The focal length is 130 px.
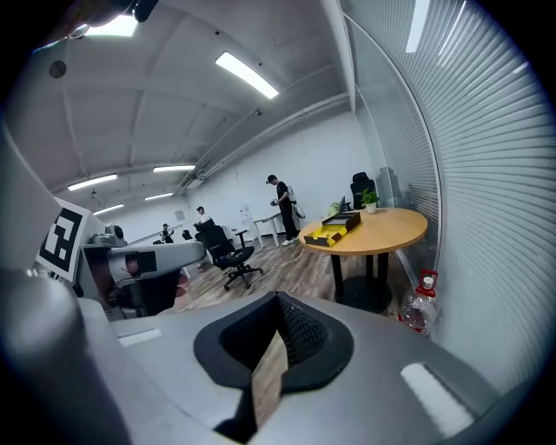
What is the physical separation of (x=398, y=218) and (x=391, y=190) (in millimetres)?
931

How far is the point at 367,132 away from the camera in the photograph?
66.81 inches

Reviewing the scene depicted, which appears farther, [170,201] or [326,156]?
[170,201]

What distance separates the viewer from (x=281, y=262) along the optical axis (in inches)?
90.63

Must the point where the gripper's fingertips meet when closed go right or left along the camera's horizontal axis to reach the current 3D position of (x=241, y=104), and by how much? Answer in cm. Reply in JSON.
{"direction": "left", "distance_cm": 90.1}

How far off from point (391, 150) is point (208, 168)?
5403 mm

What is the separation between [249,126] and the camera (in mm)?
3141

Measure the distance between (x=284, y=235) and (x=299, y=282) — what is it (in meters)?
2.274

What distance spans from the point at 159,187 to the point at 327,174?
665.7cm

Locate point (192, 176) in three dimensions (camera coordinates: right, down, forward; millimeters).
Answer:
(-3395, -1886, 4495)

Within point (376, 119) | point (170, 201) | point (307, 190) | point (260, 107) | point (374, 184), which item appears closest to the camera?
point (376, 119)

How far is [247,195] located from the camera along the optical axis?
13.981 feet

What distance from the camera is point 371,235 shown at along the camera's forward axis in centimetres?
67.2

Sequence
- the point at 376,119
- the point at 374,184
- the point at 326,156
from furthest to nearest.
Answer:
the point at 326,156 > the point at 374,184 > the point at 376,119

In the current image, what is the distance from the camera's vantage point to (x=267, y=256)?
8.799ft

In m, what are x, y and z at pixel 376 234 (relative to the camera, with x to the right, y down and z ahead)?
(0.572, 0.062, 0.656)

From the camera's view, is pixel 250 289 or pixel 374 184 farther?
pixel 374 184

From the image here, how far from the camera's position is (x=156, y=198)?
15.860ft

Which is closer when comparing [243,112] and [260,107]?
[260,107]

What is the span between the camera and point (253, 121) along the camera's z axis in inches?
116.35

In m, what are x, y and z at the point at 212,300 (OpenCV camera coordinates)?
(-0.959, 1.123, 1.640)

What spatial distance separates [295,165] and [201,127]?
9.461 feet

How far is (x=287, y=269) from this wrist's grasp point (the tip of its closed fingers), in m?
1.990

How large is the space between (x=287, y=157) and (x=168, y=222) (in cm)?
603.2

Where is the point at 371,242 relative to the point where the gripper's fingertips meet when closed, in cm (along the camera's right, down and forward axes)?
(49.2, 4.3, 48.8)

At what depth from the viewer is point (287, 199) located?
294.2 cm

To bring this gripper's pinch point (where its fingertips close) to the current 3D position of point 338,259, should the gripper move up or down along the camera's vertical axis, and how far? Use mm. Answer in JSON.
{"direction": "down", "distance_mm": 266}
